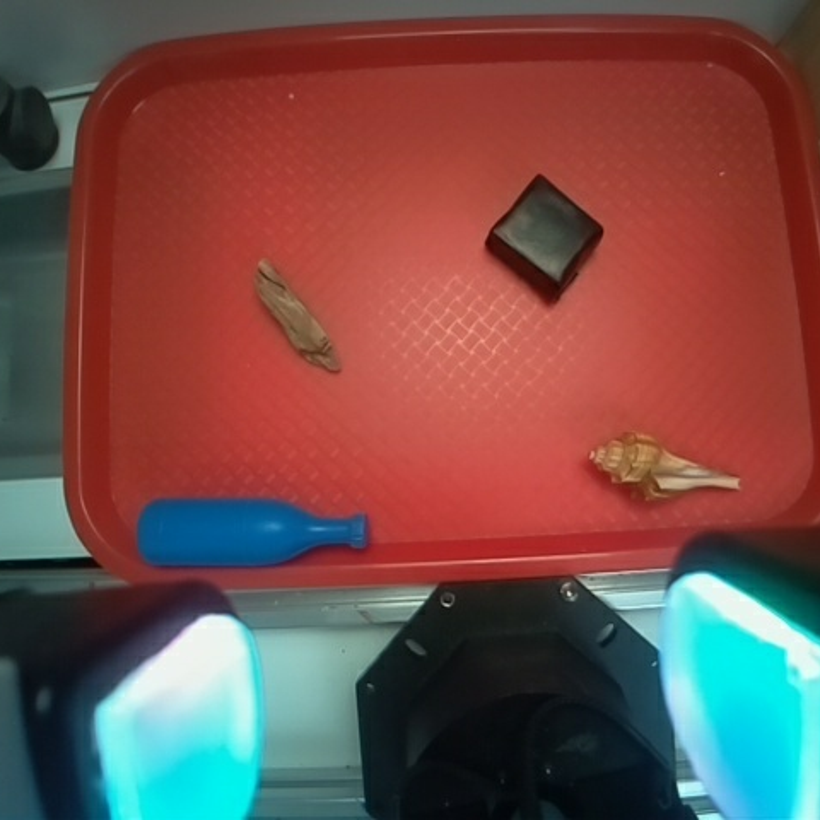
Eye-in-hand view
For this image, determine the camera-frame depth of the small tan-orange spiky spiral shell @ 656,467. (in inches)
11.5 in
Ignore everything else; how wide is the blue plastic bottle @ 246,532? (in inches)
1.3 in
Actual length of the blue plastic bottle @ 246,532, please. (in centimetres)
11.7 cm
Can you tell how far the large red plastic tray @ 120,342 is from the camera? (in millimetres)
307 mm
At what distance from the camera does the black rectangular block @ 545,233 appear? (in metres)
0.298 m
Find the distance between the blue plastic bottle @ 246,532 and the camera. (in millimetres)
276 mm
